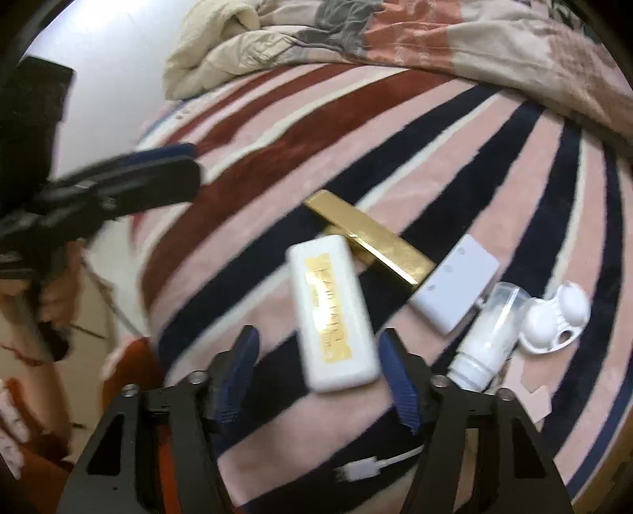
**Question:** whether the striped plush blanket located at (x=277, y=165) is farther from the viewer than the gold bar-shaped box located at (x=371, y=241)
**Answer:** Yes.

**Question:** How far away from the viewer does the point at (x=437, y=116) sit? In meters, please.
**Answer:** Estimated at 0.183 meters.

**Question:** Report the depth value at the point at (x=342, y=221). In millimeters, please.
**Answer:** Close to 140 millimeters.

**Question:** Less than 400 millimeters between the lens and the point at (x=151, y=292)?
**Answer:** Yes.

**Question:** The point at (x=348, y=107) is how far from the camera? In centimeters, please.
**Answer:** Approximately 22.3 centimeters.

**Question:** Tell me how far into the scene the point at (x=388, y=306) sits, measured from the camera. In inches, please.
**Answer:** It's roughly 4.8 inches from the lens.

